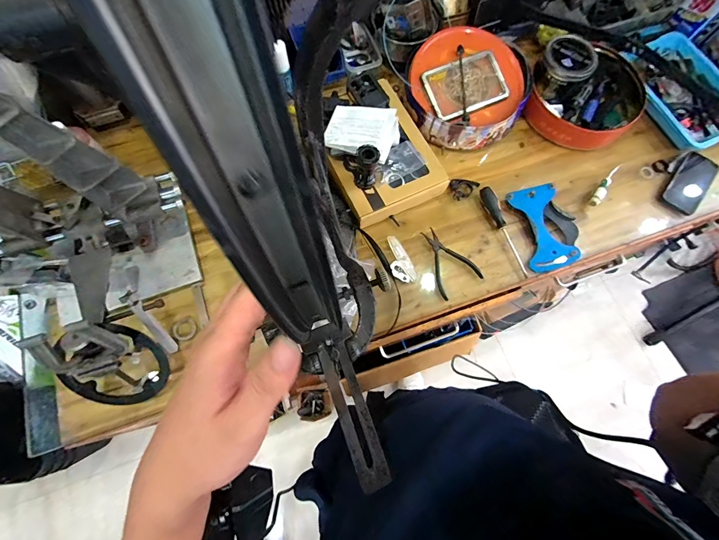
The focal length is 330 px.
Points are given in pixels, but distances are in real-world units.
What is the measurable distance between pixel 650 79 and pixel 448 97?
0.573m

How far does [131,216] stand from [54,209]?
0.147 m

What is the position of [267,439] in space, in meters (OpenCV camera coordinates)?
(-0.372, 0.685, 1.342)

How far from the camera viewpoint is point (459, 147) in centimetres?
79.9

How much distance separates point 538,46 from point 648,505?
3.528 ft

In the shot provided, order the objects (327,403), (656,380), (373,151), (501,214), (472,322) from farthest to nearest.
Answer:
(656,380), (327,403), (472,322), (501,214), (373,151)

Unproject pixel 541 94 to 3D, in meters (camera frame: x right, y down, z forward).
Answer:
(0.483, -0.464, 0.876)

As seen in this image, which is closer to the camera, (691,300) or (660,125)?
(660,125)

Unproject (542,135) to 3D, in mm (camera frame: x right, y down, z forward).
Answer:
(463, -340, 835)

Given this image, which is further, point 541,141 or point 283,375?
point 541,141

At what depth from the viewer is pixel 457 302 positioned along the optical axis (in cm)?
71.2

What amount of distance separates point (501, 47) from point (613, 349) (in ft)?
4.710

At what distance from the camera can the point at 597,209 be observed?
2.714 feet

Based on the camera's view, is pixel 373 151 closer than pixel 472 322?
Yes

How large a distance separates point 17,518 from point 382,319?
1.654 metres

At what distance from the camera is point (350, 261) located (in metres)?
0.374

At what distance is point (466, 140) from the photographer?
77.9cm

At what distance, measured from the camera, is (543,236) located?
754 mm

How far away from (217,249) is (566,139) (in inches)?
34.93

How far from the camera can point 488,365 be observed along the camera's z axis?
1.371 metres

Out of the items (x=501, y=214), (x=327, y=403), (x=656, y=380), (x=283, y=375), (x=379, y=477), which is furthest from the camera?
(x=656, y=380)

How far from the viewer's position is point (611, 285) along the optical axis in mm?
1598

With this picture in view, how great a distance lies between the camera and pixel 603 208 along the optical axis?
0.838 meters
